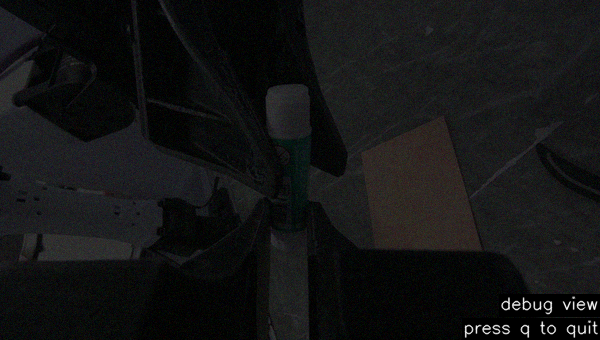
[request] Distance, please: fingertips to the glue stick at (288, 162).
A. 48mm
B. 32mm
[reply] B
